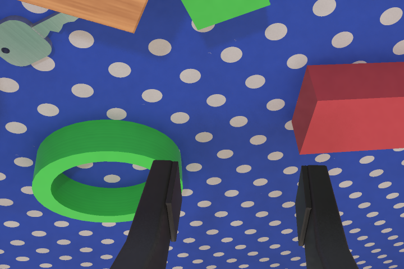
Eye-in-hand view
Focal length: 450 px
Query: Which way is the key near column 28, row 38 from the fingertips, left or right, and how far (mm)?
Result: Left by 105 millimetres.
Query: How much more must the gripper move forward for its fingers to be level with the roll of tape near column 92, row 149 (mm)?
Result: Around 109 millimetres.
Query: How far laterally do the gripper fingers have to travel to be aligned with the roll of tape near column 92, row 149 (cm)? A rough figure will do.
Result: Left by 9 centimetres.
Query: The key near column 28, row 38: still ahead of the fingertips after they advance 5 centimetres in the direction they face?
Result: Yes.
